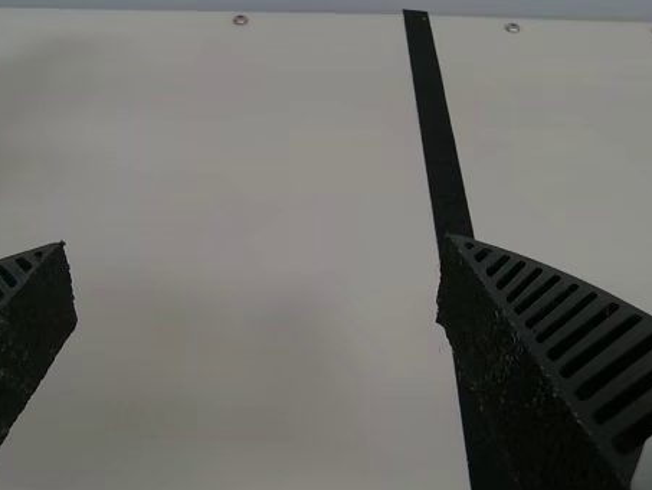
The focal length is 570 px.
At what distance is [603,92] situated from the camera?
1.620 ft

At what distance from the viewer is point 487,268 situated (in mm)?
108

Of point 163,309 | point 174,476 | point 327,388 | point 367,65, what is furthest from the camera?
point 367,65

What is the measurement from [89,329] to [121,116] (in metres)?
0.198

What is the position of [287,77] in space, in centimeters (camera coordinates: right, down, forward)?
(-3.4, -14.3, 48.6)

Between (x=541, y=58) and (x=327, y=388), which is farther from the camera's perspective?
(x=541, y=58)

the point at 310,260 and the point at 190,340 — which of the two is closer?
the point at 190,340

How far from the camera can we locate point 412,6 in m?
0.597

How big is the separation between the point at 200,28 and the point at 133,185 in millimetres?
213

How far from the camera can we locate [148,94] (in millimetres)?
462

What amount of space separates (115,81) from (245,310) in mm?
261

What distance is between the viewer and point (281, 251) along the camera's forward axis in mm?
364

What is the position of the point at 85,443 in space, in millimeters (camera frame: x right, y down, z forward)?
(-122, 100, 275)

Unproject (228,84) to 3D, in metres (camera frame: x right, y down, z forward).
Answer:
(-0.083, -0.135, 0.476)

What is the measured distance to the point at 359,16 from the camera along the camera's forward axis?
1.821 ft

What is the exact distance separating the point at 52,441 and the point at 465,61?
44.1 cm

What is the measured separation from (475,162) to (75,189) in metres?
0.290

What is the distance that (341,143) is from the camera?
17.09 inches

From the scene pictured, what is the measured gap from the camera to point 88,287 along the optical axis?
0.336 m

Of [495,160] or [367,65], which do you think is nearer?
[495,160]

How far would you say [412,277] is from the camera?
356mm

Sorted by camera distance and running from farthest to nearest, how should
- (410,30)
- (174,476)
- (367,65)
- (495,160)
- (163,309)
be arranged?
(410,30), (367,65), (495,160), (163,309), (174,476)

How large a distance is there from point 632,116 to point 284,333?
1.144ft
